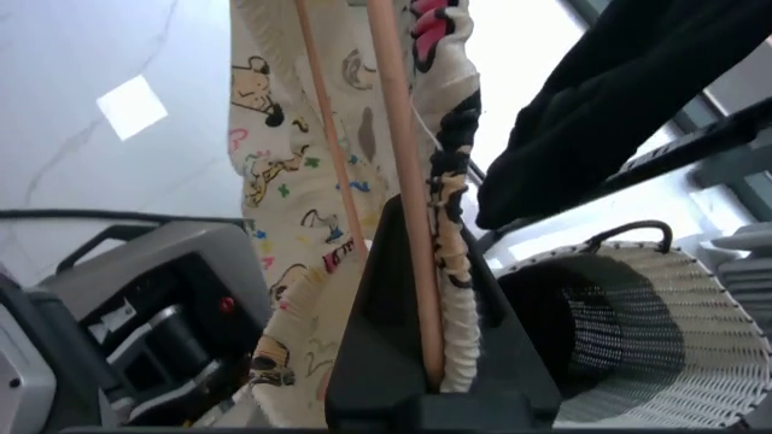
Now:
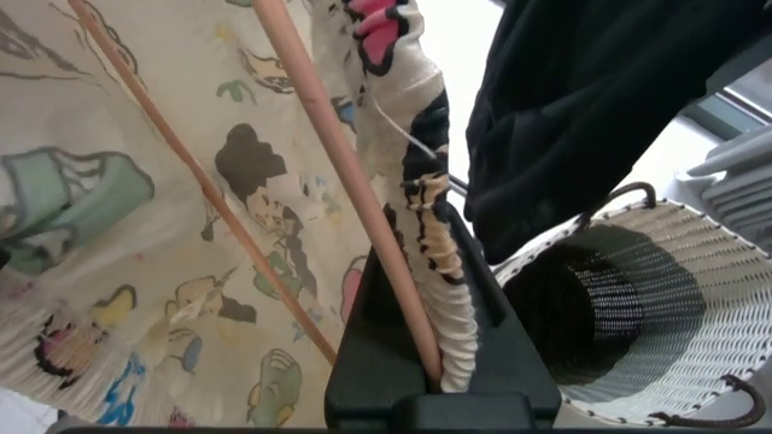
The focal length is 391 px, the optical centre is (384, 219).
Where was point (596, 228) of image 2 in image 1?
[603, 259]
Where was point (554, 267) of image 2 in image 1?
[550, 288]
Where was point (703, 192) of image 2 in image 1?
[721, 264]
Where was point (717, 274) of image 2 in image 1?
[706, 338]
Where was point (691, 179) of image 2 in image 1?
[713, 248]
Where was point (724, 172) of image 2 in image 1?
[748, 252]
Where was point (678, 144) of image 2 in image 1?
[712, 211]
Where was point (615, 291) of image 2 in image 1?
[602, 329]
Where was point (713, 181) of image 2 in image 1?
[735, 257]
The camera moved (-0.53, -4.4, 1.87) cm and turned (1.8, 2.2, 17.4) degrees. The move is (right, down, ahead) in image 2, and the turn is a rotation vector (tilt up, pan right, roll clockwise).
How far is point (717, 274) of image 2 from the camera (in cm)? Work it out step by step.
In image 1: (706, 338)
Lens distortion: small
With the camera's turn undone = (706, 338) rotated by (-1.8, -2.2, -17.4) degrees = (705, 250)
Parallax in y = 250 - 274 = -24 px
Pixels from centre = 250 - 219 = 31 px
Depth = (focal length × move down - pixels from centre × move ahead) / parallax = (391 × (-4.4) - 31 × 1.87) / (-24) = (-1720.4 - 57.97) / (-24) = -1778.37 / (-24) = 74.1 cm
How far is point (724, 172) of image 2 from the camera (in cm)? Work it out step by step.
In image 1: (748, 252)
Lens distortion: small
With the camera's turn undone = (748, 252) rotated by (-1.8, -2.2, -17.4) degrees = (716, 158)
Parallax in y = 158 - 172 = -14 px
Pixels from centre = 158 - 219 = -61 px
Depth = (focal length × move down - pixels from centre × move ahead) / parallax = (391 × (-4.4) - (-61) × 1.87) / (-14) = (-1720.4 - (-114.07)) / (-14) = -1606.33 / (-14) = 114.7 cm
